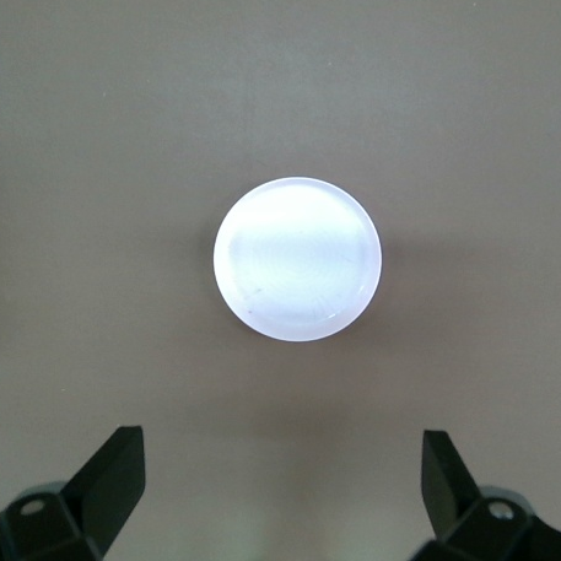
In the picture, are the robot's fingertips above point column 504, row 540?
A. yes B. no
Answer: A
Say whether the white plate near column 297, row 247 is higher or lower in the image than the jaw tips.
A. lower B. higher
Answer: B
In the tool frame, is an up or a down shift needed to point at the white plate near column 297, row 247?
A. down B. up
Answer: B
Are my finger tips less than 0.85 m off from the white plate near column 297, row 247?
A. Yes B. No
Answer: A
